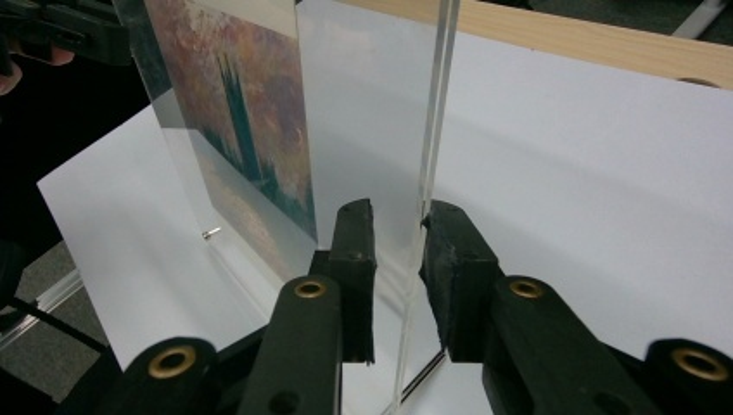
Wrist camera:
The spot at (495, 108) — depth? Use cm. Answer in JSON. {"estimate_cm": 37.4}
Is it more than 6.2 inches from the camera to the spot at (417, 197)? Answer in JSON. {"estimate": false}
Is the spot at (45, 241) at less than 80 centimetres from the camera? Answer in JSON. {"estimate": false}
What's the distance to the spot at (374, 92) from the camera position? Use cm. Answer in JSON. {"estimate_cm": 9.0}
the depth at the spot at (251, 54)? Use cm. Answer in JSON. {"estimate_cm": 15.2}
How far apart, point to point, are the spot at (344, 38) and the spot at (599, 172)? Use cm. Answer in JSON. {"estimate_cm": 28.6}
